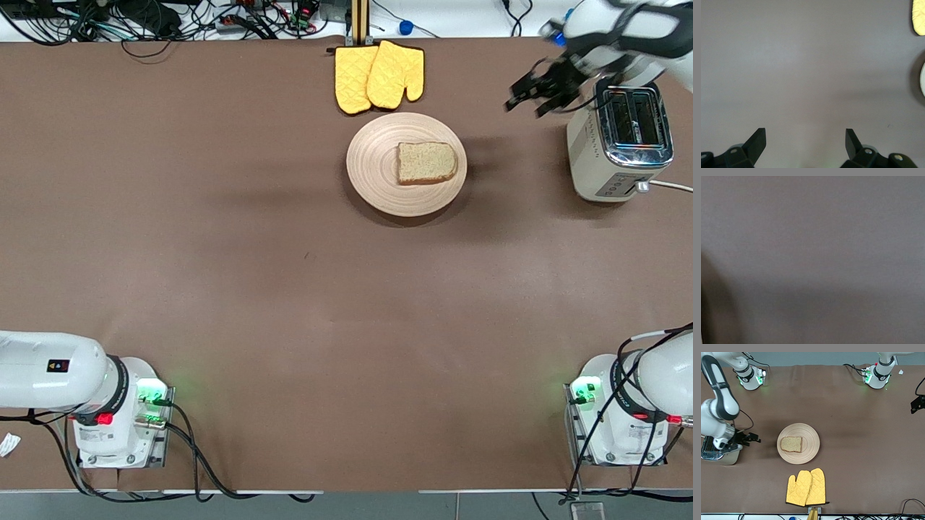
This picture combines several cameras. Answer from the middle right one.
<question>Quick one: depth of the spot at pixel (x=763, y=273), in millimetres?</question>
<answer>335 mm or so.</answer>
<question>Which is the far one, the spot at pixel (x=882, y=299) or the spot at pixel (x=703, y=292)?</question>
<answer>The spot at pixel (x=703, y=292) sits farther back.</answer>
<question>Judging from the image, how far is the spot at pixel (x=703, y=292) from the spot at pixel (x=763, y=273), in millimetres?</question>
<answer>About 79 mm.</answer>
